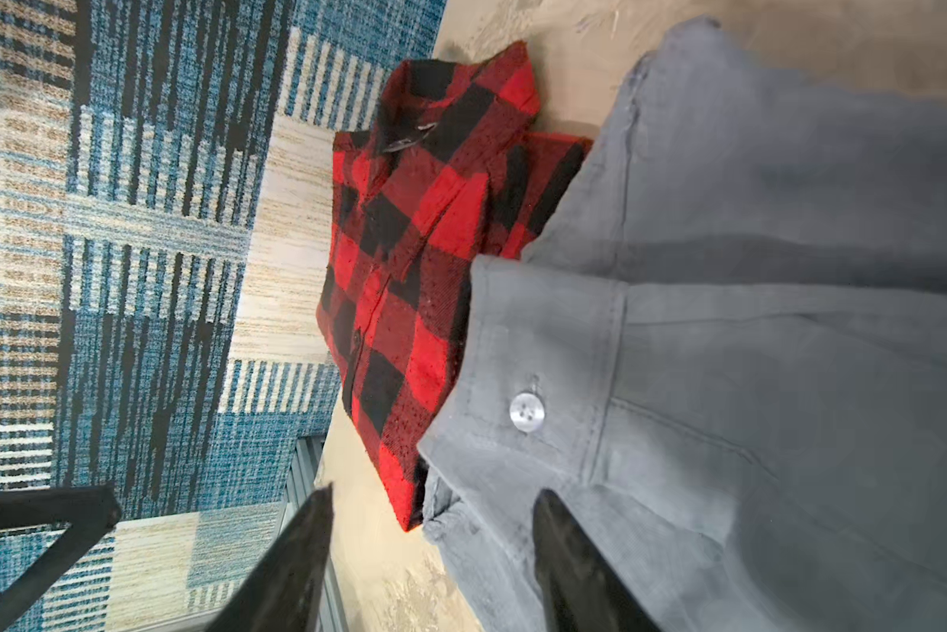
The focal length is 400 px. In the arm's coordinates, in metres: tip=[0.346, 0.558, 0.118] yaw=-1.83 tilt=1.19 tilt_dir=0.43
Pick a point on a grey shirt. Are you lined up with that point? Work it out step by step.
Grey shirt: at (762, 336)
Spot straight below the gripper: (593, 493)
Gap right in the picture ~ 0.052 m
Gap up in the picture ~ 0.038 m
Picture right, in the arm's axes = (cos(yaw), sin(yaw)) = (cos(-1.83), sin(-1.83)) = (-0.256, -0.967)
Picture up, in the arm's axes = (-sin(yaw), cos(yaw)) = (0.967, -0.256)
Move = gap right * picture right + gap up * picture up = 0.052 * (-0.256, -0.967) + 0.038 * (0.967, -0.256) = (0.023, -0.060) m
Target = tip + move = (0.346, 0.558) + (0.023, -0.060) = (0.369, 0.498) m
Length of the move = sqrt(0.023**2 + (-0.060)**2) = 0.064 m
Lined up (within 0.02 m)? 0.064 >= 0.02, so no
